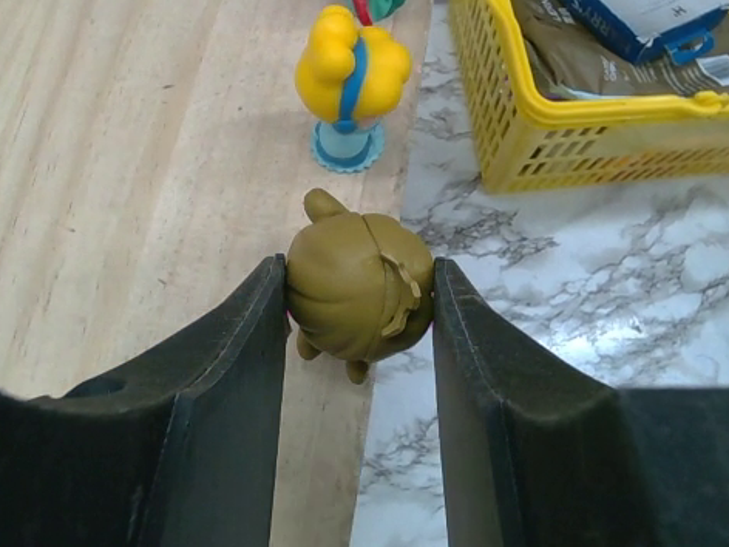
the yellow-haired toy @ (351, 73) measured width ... 2.8 cm
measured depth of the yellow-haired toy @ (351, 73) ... 16.0 cm
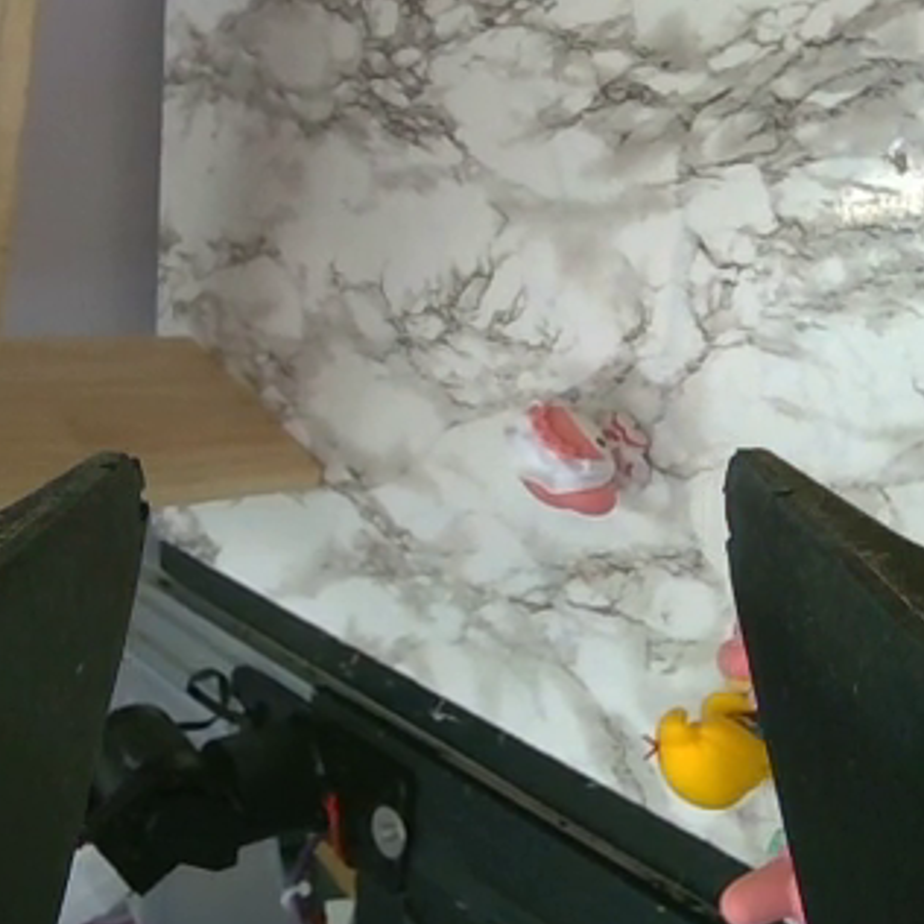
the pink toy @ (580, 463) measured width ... 3.7 cm
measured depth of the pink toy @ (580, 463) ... 45.2 cm
